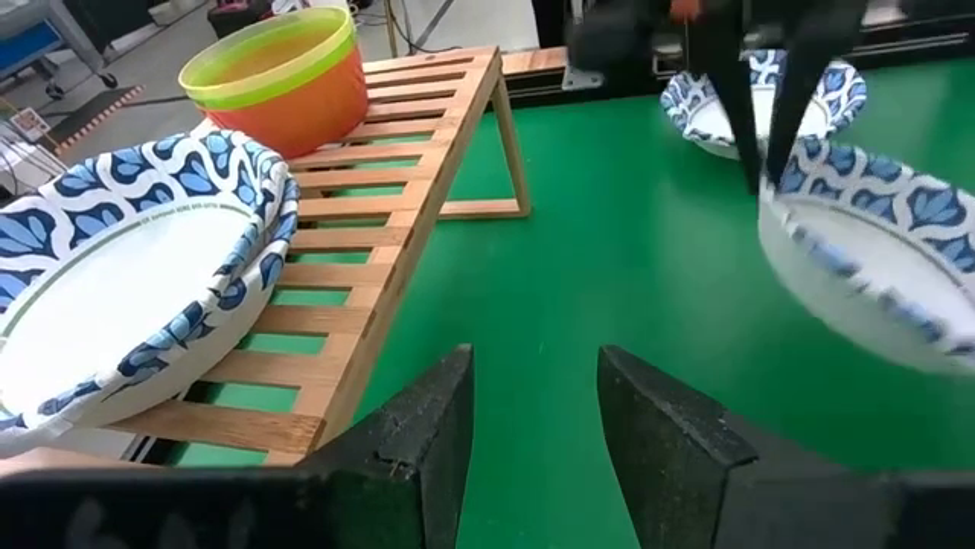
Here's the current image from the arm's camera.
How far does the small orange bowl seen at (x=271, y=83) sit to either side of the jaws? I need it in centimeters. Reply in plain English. Laterally, the small orange bowl seen at (x=271, y=83) lies away from the gripper tips by 14.2cm to the left.
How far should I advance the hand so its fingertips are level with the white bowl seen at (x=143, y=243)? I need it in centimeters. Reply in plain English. In the gripper's forward direction, the gap from the tips to the white bowl seen at (x=143, y=243) measures 16.6cm.
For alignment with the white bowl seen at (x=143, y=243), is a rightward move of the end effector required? no
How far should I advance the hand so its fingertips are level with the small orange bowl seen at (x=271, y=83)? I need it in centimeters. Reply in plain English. Looking down the gripper's axis, the fingertips are behind the small orange bowl seen at (x=271, y=83) by 21.8cm.
